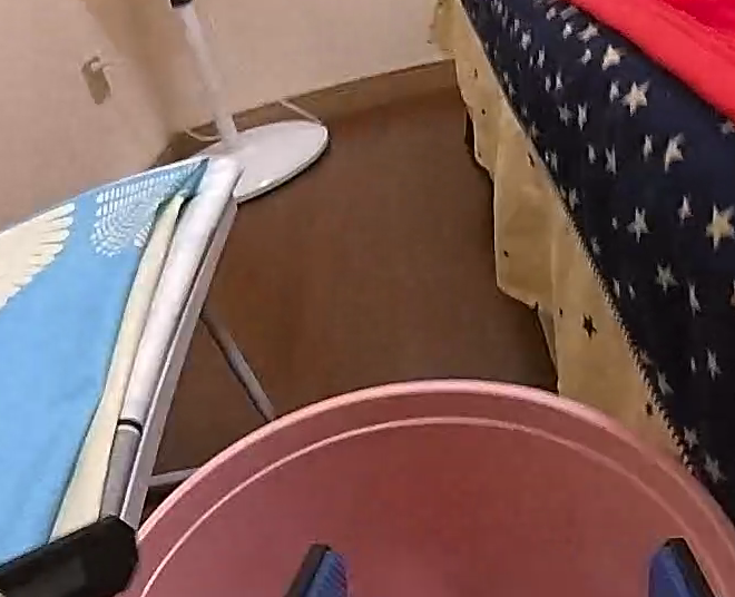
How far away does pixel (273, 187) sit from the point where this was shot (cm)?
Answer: About 138.2 cm from the camera.
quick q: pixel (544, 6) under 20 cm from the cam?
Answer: no
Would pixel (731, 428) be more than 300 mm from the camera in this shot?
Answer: no
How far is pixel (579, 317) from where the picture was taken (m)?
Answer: The depth is 0.339 m.
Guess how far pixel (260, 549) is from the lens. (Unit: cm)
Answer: I'd say 29.0 cm.
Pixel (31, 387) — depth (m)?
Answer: 0.368 m from the camera.
